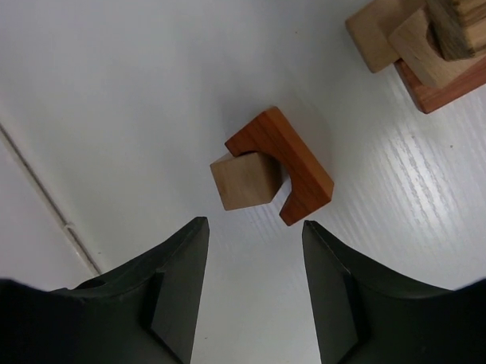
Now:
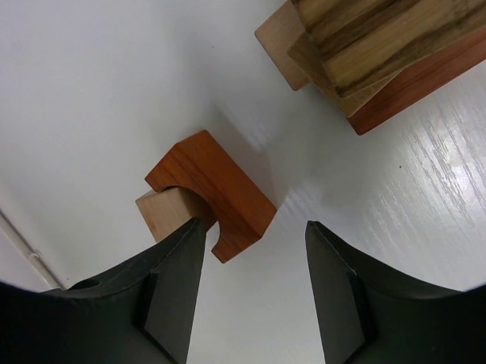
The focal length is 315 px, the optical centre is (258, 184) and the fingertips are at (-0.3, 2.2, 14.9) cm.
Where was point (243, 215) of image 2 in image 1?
[316, 179]
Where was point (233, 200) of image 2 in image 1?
[307, 166]
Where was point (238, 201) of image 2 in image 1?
[310, 168]
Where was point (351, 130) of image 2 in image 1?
[414, 110]
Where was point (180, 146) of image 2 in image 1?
[268, 114]
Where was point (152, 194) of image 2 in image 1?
[229, 159]
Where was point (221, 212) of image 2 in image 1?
[297, 176]
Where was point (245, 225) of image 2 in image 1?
[318, 188]
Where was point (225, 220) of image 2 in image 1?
[299, 183]
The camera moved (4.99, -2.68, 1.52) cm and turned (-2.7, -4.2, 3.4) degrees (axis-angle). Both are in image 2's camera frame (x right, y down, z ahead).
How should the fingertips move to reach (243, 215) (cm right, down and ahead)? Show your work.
In image 1: (316, 179)
Lens distortion: small
Without the rotation = (316, 179) rotated by (2.7, 4.2, -3.4) degrees = (340, 160)
Disparity in x = 340 - 243 = 97 px
Pixels from centre = 340 - 258 = 82 px
Depth = (focal length × move right - pixels from centre × move ahead) / disparity = (315 × 4.99 - 82 × 1.52) / 97 = (1571.85 - 124.64) / 97 = 1447.21 / 97 = 14.9 cm
Right of the camera = (x - centre x) × depth / focal length = (243 - 258) × 14.9 / 315 = -0.7 cm
Down from the camera = (y - centre y) × depth / focal length = (215 - 184) × 14.9 / 315 = 1.5 cm
From the fingertips = (right, down, depth) - fingertips = (-0.7, 1.5, 14.9) - (-0.3, 2.2, 14.9) = (-0.4, -0.7, 0.0) cm
If I closed now, would that point be between the fingertips? yes
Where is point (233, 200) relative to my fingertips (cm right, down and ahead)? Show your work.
In image 1: (307, 166)
Lens distortion: small
Without the rotation = (307, 166) rotated by (2.7, 4.2, -3.4) degrees = (330, 147)
Disparity in x = 330 - 233 = 97 px
Pixels from centre = 330 - 258 = 72 px
Depth = (focal length × move right - pixels from centre × move ahead) / disparity = (315 × 4.99 - 72 × 1.52) / 97 = (1571.85 - 109.44) / 97 = 1462.41 / 97 = 15.1 cm
Right of the camera = (x - centre x) × depth / focal length = (233 - 258) × 15.1 / 315 = -1.2 cm
Down from the camera = (y - centre y) × depth / focal length = (200 - 184) × 15.1 / 315 = 0.8 cm
From the fingertips = (right, down, depth) - fingertips = (-1.2, 0.8, 15.1) - (-0.3, 2.2, 14.9) = (-0.9, -1.4, 0.2) cm
If I closed now, would that point be between the fingertips? maybe
